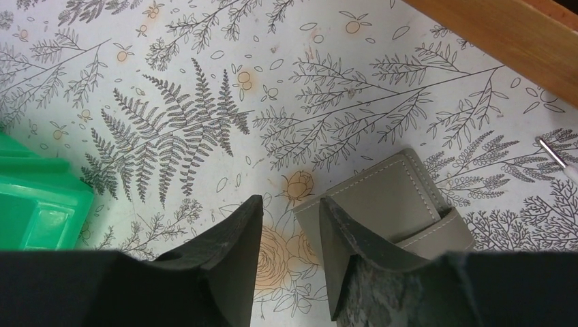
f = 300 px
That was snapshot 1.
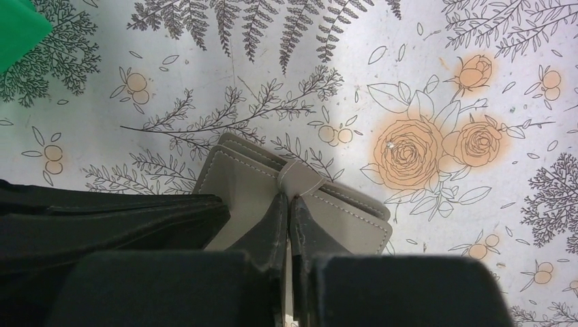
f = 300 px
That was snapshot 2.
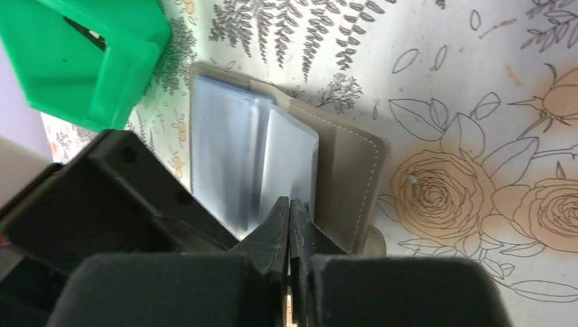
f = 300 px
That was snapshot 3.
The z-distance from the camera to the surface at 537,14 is 9 cm.
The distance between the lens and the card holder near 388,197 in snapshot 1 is 16 cm.
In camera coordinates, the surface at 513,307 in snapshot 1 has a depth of 3 cm.
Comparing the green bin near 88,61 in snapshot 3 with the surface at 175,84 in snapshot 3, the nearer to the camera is the surface at 175,84 in snapshot 3.
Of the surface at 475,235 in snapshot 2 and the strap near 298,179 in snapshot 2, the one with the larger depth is the surface at 475,235 in snapshot 2.
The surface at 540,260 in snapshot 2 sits 18 cm from the camera.
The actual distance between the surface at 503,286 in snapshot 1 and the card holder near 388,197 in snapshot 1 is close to 13 cm.
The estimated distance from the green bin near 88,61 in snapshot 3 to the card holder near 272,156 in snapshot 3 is 22 cm.
